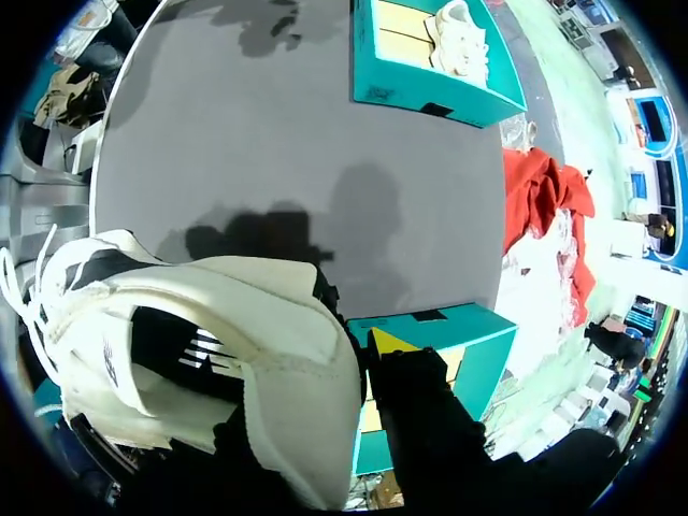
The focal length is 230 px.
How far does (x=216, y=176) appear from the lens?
329 millimetres

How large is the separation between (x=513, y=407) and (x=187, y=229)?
136.55 inches

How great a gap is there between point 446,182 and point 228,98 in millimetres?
445

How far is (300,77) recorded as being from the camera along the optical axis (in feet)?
1.071

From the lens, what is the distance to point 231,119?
31.8 cm

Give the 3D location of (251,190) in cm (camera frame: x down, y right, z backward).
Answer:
(-9.4, -16.2, -34.4)

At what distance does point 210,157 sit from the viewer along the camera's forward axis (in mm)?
322

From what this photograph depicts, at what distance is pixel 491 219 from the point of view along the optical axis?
431 millimetres

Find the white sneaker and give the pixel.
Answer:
(216, 332)

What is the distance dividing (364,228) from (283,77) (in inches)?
12.67

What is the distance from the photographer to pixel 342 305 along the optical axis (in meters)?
0.397

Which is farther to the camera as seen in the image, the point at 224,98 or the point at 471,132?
the point at 471,132

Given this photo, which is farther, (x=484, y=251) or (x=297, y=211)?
(x=484, y=251)

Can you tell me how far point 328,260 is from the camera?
15.03 inches

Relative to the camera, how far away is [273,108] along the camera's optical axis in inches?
12.93

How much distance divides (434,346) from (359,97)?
417 millimetres

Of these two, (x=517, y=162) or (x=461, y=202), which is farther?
(x=517, y=162)

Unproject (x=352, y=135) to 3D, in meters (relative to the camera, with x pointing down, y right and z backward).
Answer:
(-0.192, 0.005, -0.359)
